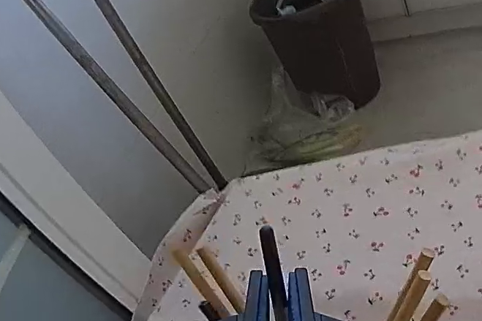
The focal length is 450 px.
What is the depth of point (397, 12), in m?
1.11
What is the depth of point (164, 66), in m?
0.83
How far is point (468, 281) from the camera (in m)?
0.38
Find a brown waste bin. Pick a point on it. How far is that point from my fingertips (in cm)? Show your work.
Where the fingertips would meet: at (282, 299), depth ≈ 12.9 cm
Brown waste bin: at (324, 50), depth ≈ 93.0 cm
Forward = object depth - fingertip depth = 93.0 - 12.9 = 80.1 cm
Right of the fingertips ≈ 9.6 cm
Down from the fingertips ≈ -30.2 cm
Straight-line distance = √(forward² + right² + down²) = √(80.1² + 9.6² + (-30.2)²) = 86.1 cm
